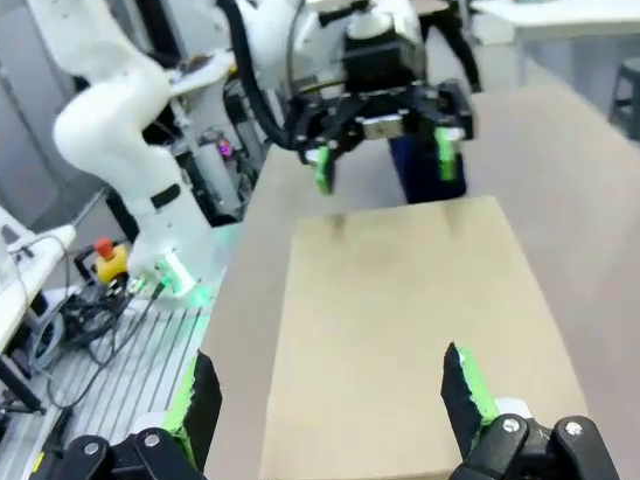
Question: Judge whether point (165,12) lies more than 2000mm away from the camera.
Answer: Yes

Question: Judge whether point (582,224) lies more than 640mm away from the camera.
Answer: No

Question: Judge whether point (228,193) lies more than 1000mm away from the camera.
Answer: Yes

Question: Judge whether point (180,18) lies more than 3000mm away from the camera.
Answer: Yes

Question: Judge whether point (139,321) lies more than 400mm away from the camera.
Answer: Yes

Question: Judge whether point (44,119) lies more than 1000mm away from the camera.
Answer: Yes

